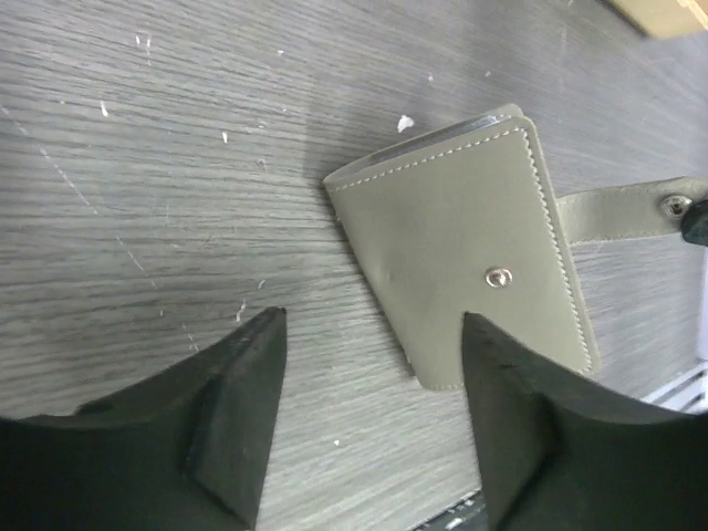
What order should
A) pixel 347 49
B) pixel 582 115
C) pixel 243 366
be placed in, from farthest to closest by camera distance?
pixel 582 115 > pixel 347 49 > pixel 243 366

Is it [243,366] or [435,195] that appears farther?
[435,195]

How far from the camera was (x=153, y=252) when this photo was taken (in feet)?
0.470

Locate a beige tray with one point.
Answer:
(676, 12)

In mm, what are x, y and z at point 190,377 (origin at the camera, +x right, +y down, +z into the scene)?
(-32, 22, 94)

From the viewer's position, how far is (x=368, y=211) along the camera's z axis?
0.176 metres

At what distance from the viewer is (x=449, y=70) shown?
8.64 inches

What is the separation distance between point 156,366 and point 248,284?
38mm

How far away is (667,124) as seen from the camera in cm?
41.4

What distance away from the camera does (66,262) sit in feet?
0.425

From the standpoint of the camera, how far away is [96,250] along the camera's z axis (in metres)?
0.134

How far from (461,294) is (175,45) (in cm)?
12.5

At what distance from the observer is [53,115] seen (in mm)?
125

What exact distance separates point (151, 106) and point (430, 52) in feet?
0.415

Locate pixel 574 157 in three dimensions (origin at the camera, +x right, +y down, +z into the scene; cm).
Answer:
(14.5, -7.1, 30.5)

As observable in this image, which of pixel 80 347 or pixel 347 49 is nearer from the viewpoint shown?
pixel 80 347

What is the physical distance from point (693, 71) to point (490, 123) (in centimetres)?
43.8

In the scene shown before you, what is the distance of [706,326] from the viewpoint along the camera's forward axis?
1.848ft
